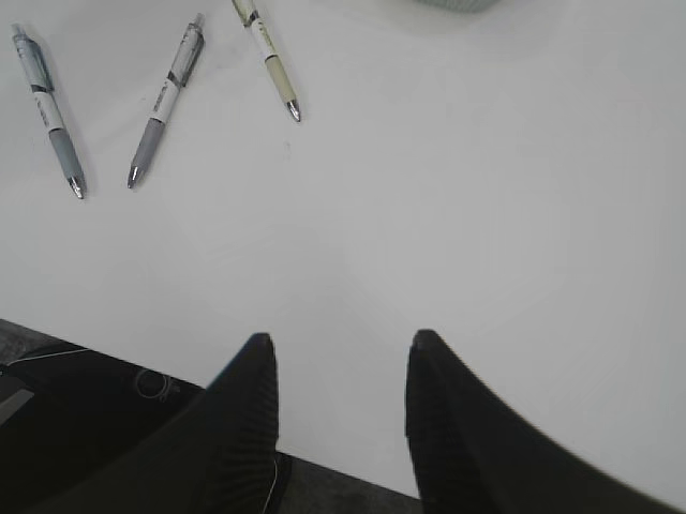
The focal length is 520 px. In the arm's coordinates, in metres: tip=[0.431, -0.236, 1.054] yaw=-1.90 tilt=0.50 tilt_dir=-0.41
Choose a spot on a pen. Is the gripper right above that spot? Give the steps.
Pen: at (29, 53)
Going straight down, the gripper lands at: (317, 295)
Offset right in the picture ≈ -0.217 m
Offset up in the picture ≈ 0.186 m
Picture right, in the arm's axes = (cos(yaw), sin(yaw)) = (cos(-1.90), sin(-1.90)) = (-0.323, -0.946)
Picture up, in the arm's axes = (-sin(yaw), cos(yaw)) = (0.946, -0.323)
Move = offset right × picture right + offset up × picture up = -0.217 × (-0.323, -0.946) + 0.186 × (0.946, -0.323) = (0.246, 0.145) m
Goal = tip + move = (0.431, -0.236) + (0.246, 0.145) = (0.677, -0.091) m
Length of the move = √(0.246² + 0.145²) = 0.286 m
Lined up (within 0.02 m)? 0.286 ≥ 0.02, so no
